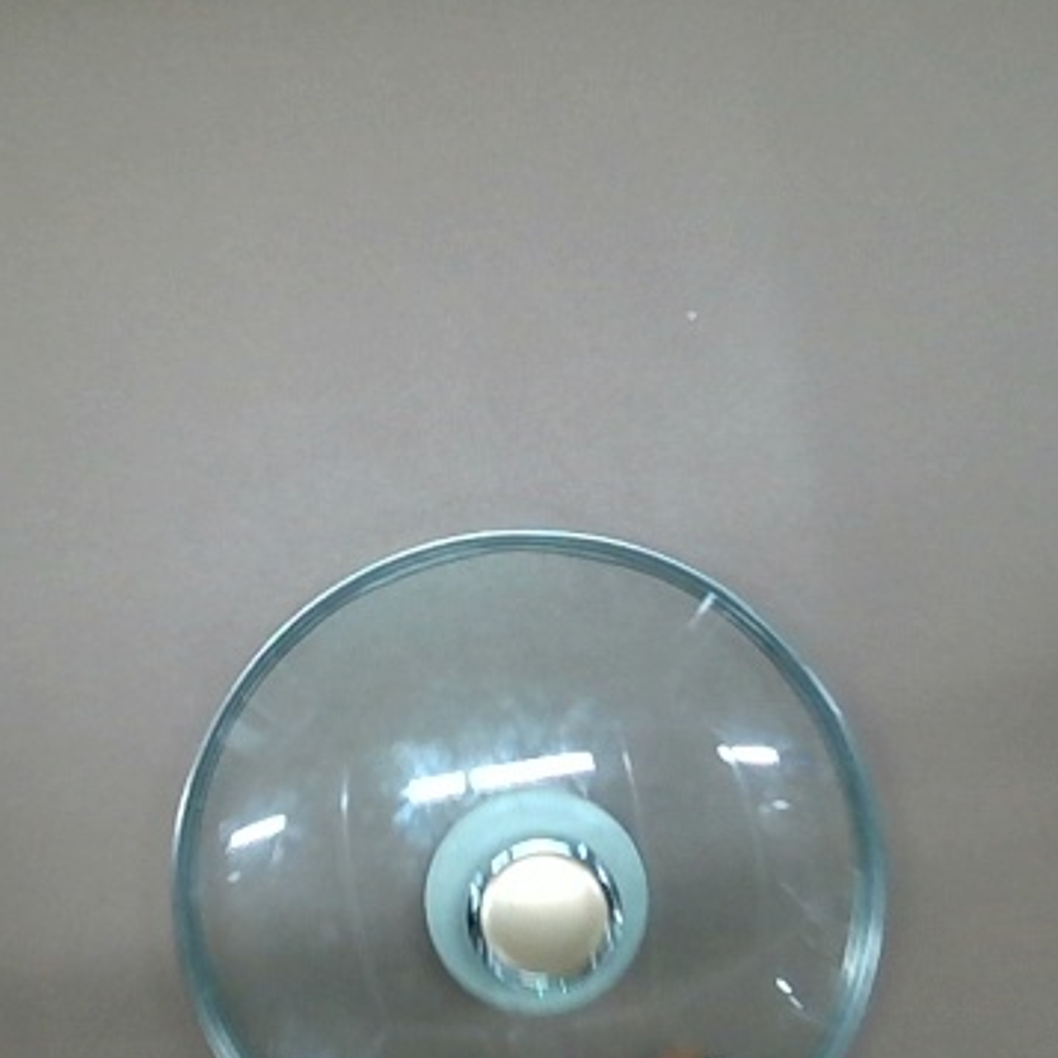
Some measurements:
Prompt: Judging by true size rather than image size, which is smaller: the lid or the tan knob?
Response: The tan knob.

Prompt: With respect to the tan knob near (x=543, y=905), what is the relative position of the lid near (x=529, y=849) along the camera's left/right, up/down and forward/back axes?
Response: Left 4 mm, up 15 mm and forward 9 mm.

